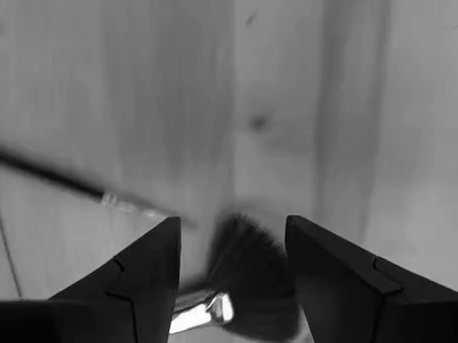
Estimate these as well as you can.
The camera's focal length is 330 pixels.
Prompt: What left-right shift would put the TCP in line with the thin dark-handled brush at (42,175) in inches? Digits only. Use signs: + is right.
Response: -2.9

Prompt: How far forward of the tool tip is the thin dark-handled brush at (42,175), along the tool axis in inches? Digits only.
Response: 0.7

